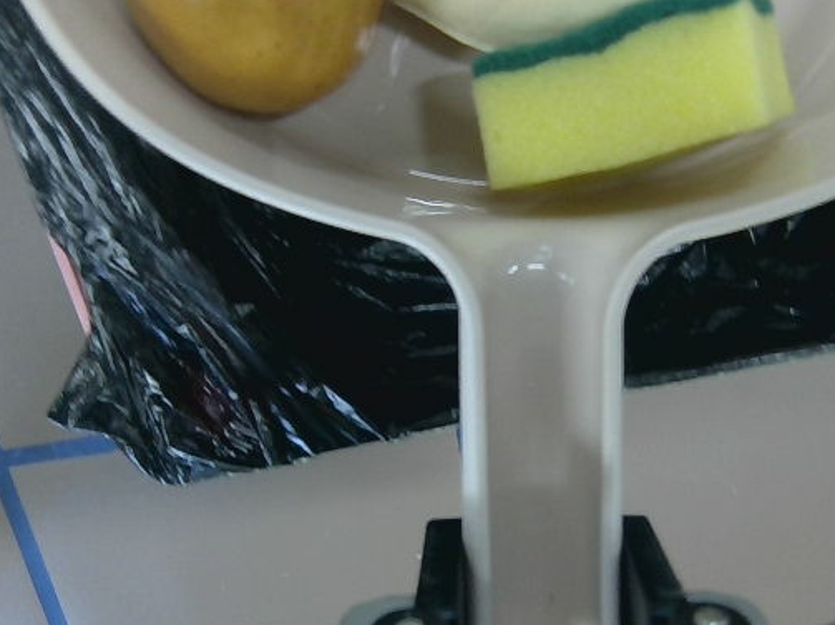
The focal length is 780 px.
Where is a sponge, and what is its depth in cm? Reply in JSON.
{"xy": [679, 72], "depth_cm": 14.7}
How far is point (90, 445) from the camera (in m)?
0.392
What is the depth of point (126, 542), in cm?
40.8
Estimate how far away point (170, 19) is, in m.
0.160
